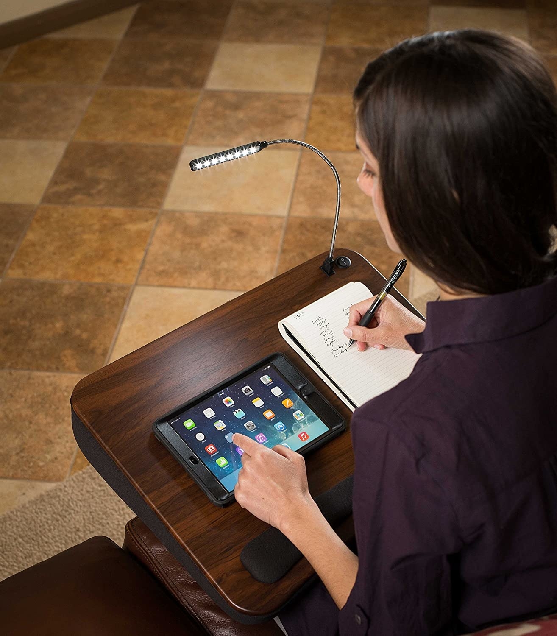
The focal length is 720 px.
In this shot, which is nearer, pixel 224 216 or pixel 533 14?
pixel 224 216

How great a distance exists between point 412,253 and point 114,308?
1719 mm

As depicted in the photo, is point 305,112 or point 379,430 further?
point 305,112

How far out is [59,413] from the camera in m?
2.15

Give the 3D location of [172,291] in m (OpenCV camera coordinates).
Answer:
(-0.37, -0.09, 2.49)

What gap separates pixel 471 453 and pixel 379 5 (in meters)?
3.47

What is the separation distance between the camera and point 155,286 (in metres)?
2.51

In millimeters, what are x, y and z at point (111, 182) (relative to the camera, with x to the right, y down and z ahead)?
(-667, -538, 2875)

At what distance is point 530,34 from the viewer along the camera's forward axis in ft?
11.5

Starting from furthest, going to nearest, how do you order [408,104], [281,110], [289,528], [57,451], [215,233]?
[281,110]
[215,233]
[57,451]
[289,528]
[408,104]

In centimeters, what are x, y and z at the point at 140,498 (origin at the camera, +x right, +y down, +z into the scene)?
(-22, 28, 112)

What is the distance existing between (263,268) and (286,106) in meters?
0.98

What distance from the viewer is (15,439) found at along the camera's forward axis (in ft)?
6.83

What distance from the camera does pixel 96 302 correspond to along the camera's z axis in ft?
8.08

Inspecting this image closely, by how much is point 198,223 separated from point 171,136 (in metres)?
0.55

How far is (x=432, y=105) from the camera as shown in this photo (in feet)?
2.55

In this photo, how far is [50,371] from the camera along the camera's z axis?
2262 mm

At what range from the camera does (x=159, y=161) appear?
296 centimetres

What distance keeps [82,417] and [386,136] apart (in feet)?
2.23

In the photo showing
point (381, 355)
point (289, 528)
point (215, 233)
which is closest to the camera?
point (289, 528)

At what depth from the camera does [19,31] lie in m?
3.52

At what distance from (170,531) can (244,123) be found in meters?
2.35

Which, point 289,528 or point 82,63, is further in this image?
point 82,63
